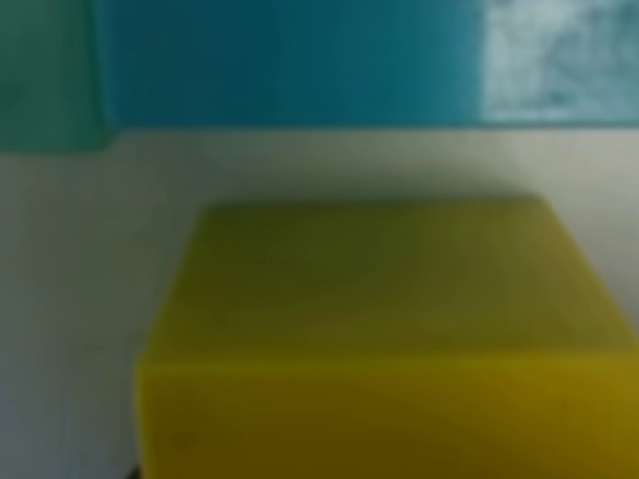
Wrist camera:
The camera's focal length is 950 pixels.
<question>Find the depth of the yellow cube @ x=388, y=393.</question>
<answer>about 7.5cm</answer>
<question>Range to the surface at x=434, y=263?</question>
<answer>about 9.2cm</answer>
<question>Camera-to-surface at x=269, y=186 range?</question>
<answer>about 10.9cm</answer>
